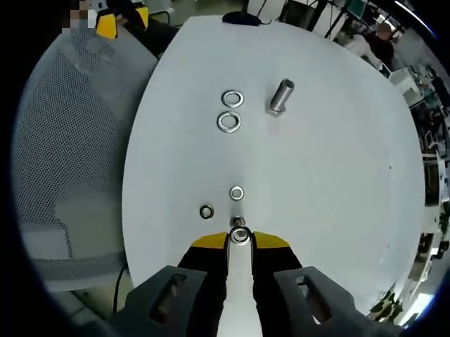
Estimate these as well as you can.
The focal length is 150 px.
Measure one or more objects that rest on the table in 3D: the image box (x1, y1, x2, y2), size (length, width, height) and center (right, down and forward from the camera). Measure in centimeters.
silver metal bolt: [268, 79, 295, 116]; [2.4, 2.3, 7.0]; [8.0, -9.8, 18.8] cm

